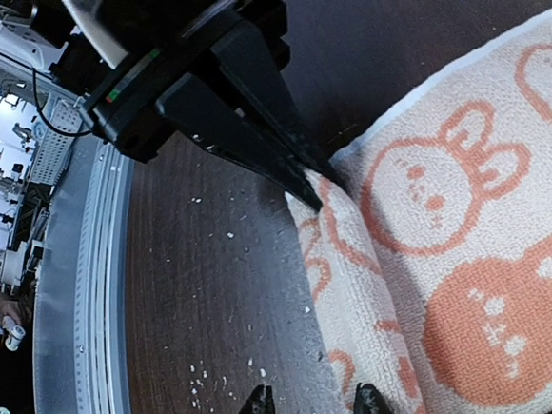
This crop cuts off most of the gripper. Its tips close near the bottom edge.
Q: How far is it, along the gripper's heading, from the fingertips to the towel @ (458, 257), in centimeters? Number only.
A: 2.7
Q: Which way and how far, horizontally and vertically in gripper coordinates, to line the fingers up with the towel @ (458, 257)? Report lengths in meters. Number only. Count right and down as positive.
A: 0.049, -0.037
